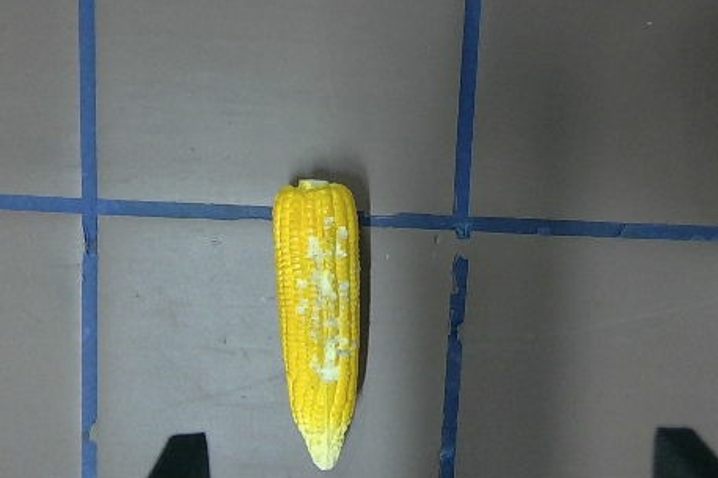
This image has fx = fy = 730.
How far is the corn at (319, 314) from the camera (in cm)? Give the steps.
Real span: about 18.2 cm
Endpoints: (313, 181), (328, 470)
Apparent span = sqrt((328 - 313)^2 + (470 - 181)^2) = 289 px
Depth = focal length * real span / apparent span = 730 * 18.2 / 289 = 46.0 cm
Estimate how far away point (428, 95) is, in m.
0.455
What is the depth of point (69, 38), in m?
0.450
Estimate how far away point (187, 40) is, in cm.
45.0
